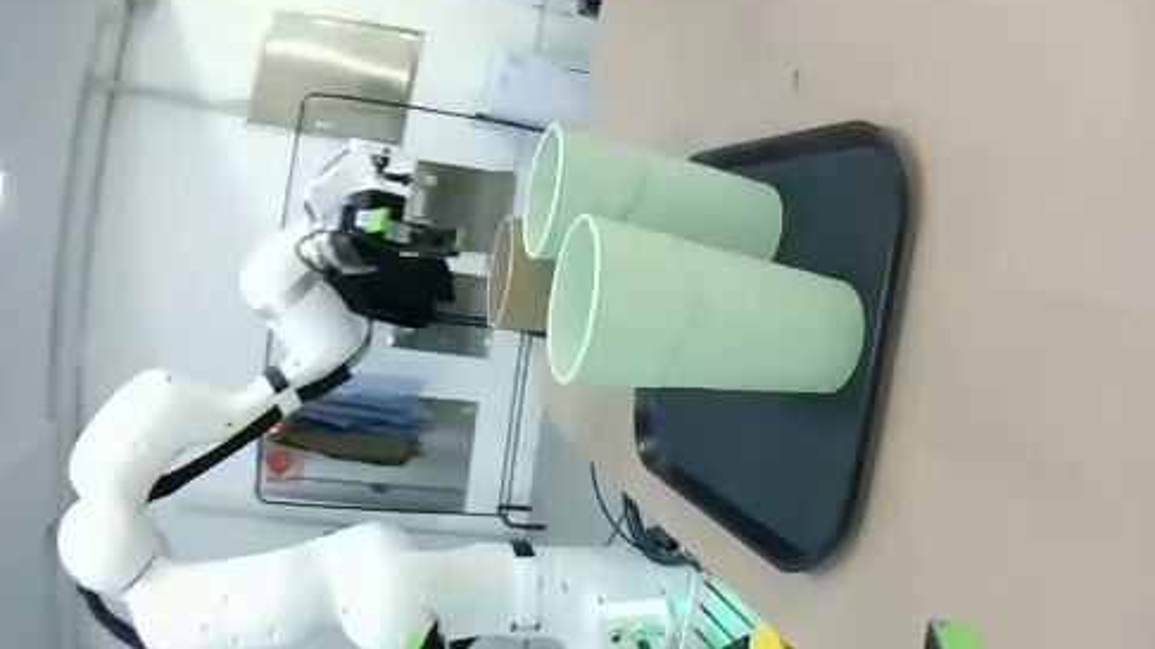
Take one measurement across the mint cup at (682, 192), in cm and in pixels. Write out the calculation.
Physical size ≈ 16.5 cm
Edge pixels: (528, 192), (775, 192)
Size in pixels = 775 - 528 = 247 px
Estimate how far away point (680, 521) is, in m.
0.66
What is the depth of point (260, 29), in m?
3.72
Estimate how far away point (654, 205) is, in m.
0.52
